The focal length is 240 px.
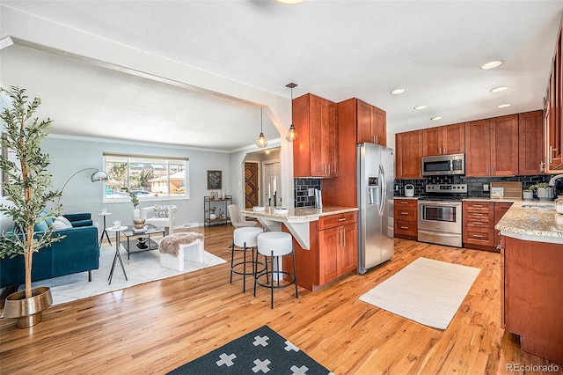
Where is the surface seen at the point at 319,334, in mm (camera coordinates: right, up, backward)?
(320, -1225, -2043)

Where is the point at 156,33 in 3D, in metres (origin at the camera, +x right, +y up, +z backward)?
(-1.01, 1.23, -1.96)

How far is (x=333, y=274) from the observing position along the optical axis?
9.92 ft

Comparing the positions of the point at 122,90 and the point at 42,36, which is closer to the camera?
the point at 42,36

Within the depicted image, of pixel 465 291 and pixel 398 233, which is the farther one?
pixel 398 233

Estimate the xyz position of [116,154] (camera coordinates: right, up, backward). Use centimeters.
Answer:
(-423, 85, -627)

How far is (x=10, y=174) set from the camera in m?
2.05

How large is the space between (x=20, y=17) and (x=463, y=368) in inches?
153

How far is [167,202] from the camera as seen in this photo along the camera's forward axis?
713 cm

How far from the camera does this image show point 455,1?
165 cm

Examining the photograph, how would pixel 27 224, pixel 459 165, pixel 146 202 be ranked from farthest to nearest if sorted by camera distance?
pixel 146 202 > pixel 459 165 > pixel 27 224

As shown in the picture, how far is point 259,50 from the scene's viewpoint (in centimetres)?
222

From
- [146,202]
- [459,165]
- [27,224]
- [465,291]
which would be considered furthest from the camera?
[146,202]

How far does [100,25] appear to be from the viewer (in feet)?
6.09

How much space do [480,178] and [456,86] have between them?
9.48 ft

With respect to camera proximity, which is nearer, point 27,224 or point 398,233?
point 27,224

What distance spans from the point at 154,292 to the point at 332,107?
340 cm

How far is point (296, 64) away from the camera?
2.48 metres

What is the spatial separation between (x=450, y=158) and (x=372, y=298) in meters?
3.92

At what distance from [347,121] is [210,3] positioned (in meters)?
2.42

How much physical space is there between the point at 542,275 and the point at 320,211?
191cm

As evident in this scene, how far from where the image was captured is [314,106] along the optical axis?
131 inches

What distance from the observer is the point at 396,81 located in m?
2.93
